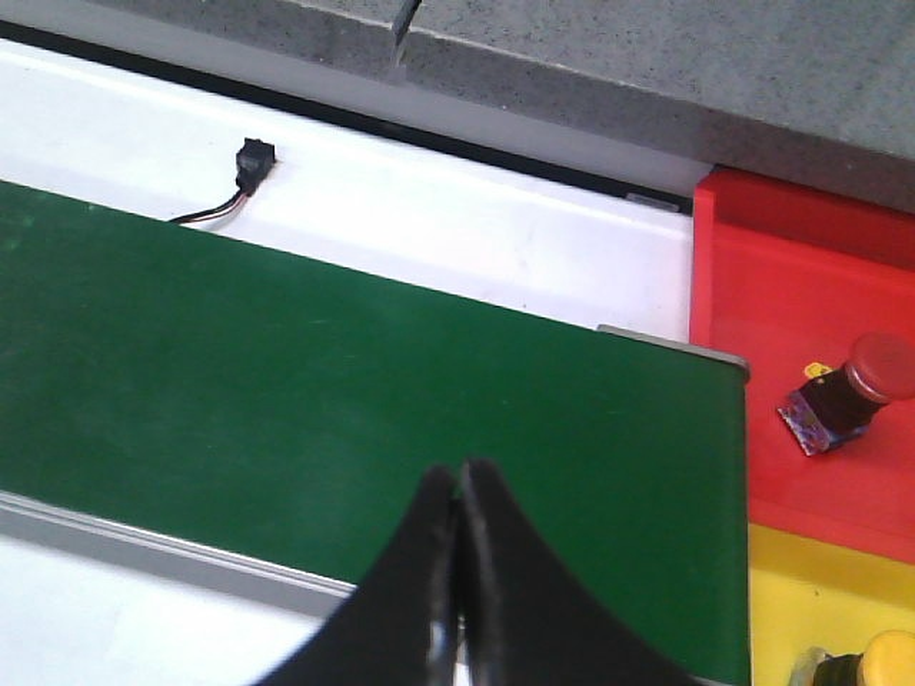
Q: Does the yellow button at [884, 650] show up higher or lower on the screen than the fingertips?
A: lower
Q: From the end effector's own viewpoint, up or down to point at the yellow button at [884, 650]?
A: down
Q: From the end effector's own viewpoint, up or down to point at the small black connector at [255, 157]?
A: up
